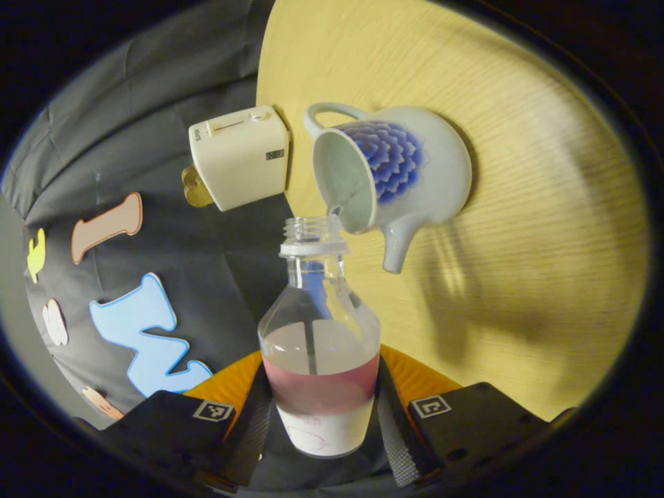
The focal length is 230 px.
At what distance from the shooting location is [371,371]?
9.3 cm

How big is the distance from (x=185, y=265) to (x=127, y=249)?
194mm

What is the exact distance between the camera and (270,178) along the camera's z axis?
1.349ft

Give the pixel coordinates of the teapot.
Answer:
(388, 176)

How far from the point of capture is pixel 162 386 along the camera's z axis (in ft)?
1.103

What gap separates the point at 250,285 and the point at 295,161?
322 millimetres

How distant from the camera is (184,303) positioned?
0.416 meters

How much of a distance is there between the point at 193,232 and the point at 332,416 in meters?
0.520

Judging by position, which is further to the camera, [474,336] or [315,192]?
[315,192]

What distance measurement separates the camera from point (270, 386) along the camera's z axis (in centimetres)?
9.8

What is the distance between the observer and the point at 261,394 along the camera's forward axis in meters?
0.083

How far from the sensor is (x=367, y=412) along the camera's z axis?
0.097 meters

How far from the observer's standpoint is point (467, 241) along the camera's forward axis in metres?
0.136

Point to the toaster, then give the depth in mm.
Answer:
(239, 155), 301 mm

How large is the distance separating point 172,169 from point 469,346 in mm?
741

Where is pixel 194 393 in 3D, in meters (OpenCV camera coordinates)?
(-0.062, 0.076, 0.065)

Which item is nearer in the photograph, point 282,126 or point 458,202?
point 458,202

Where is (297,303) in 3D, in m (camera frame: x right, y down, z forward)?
(-0.015, 0.028, 0.095)

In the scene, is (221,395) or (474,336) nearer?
(221,395)
